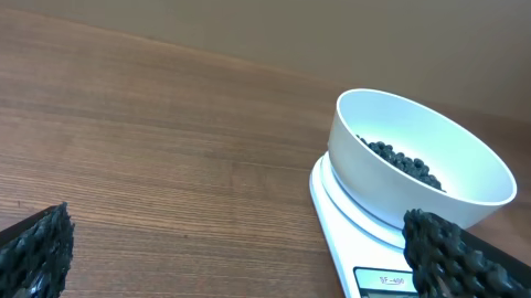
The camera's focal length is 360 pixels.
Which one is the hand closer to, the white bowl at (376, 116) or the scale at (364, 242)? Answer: scale
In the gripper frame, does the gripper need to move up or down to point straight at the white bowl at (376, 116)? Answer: down
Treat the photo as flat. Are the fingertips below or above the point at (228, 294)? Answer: above
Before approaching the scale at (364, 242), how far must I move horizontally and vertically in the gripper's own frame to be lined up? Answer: right by 10.1 cm, down by 17.3 cm
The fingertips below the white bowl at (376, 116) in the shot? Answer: yes
